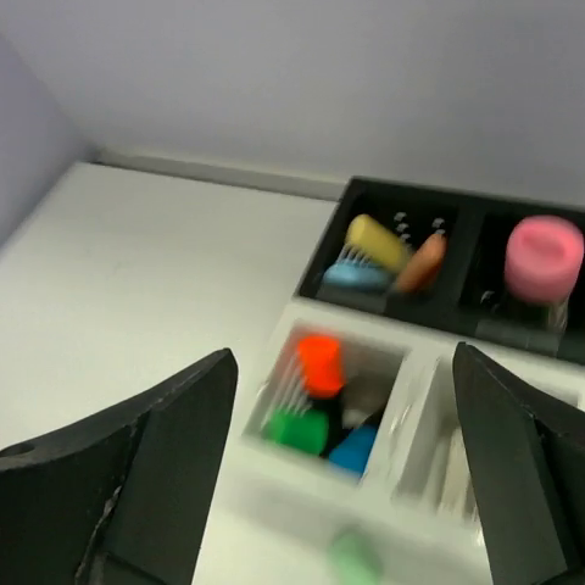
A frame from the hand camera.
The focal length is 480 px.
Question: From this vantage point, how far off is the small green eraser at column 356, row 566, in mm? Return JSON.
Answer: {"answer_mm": 321}

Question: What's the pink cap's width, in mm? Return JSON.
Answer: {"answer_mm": 41}

